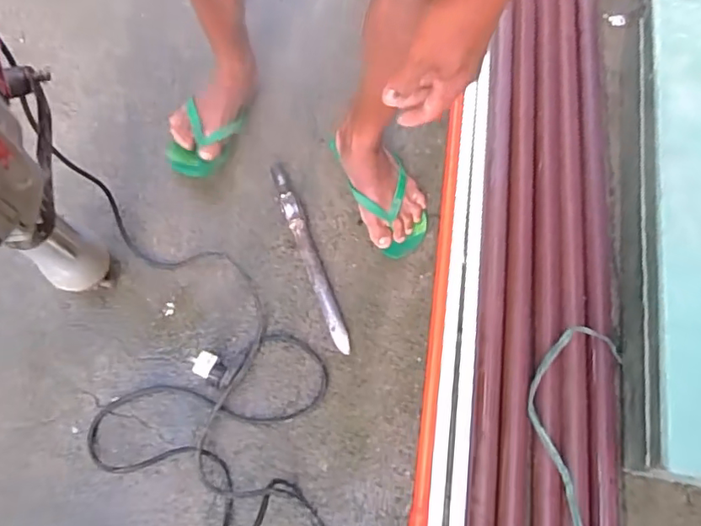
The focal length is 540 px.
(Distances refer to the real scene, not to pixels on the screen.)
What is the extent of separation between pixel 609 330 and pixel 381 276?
13.76 inches

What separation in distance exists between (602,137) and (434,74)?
0.561m

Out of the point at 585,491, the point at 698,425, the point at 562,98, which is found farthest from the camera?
the point at 562,98

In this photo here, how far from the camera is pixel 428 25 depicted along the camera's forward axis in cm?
47.7

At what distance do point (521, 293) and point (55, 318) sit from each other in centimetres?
73.7

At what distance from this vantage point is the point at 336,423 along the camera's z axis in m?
0.813

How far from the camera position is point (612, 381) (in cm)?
80.8

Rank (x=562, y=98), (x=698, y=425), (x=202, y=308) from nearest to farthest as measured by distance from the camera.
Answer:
(x=698, y=425) → (x=202, y=308) → (x=562, y=98)

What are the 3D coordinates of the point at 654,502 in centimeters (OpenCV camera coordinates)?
(42.3, 33.5, 78.4)

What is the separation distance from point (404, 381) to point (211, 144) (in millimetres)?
496

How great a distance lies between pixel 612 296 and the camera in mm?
846

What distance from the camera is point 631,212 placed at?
0.902 meters

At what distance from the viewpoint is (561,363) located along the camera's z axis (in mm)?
808

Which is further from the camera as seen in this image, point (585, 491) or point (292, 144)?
point (292, 144)

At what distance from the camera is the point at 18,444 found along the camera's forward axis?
0.765m

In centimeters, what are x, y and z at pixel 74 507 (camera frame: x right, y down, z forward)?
(-39.7, 35.2, 74.7)

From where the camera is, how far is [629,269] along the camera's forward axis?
0.835 m

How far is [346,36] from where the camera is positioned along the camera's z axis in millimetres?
1054

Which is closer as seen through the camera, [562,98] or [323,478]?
[323,478]

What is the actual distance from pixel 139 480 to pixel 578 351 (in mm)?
671

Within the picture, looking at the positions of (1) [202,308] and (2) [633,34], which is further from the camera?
(2) [633,34]

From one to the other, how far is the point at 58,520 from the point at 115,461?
10.8 cm

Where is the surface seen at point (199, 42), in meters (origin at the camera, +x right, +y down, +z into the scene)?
(-0.281, -0.409, 0.979)
